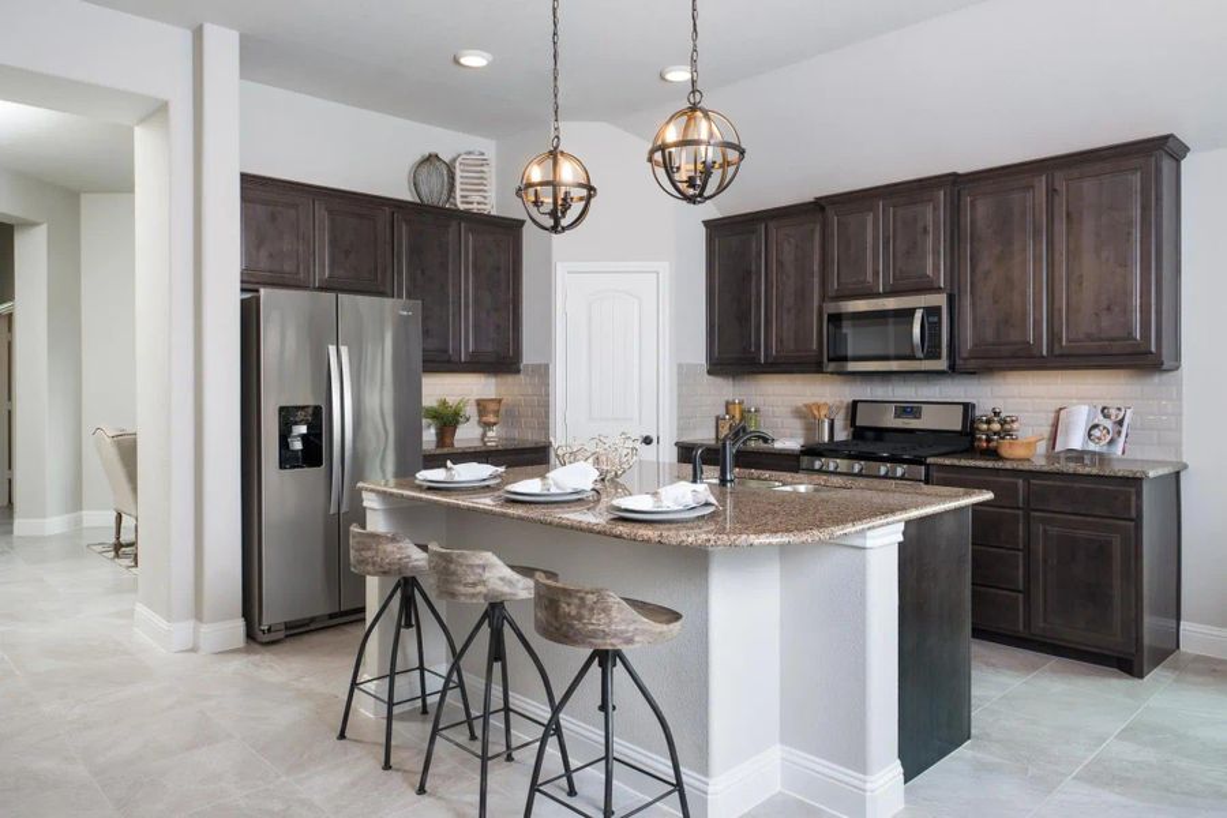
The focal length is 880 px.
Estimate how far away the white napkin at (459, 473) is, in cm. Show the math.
Edges: (415, 475), (504, 469)
True size: about 33.2 cm
Apparent size = sqrt((504 - 415)^2 + (475 - 469)^2) = 89 px
Distance = focal length * true size / apparent size = 880 * 33.2 / 89 = 328.3 cm
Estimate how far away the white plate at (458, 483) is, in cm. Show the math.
Edges: (414, 483), (502, 479)
True size: about 31.9 cm
Apparent size = sqrt((502 - 414)^2 + (483 - 479)^2) = 88 px
Distance = focal length * true size / apparent size = 880 * 31.9 / 88 = 319.0 cm
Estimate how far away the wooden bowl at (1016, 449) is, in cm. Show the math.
Edges: (996, 446), (1040, 441)
True size: about 22.4 cm
Apparent size = sqrt((1040 - 996)^2 + (446 - 441)^2) = 44 px
Distance = focal length * true size / apparent size = 880 * 22.4 / 44 = 448.0 cm
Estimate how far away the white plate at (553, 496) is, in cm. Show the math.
Edges: (502, 496), (590, 497)
True size: about 28.3 cm
Apparent size = sqrt((590 - 502)^2 + (497 - 496)^2) = 88 px
Distance = focal length * true size / apparent size = 880 * 28.3 / 88 = 283.0 cm
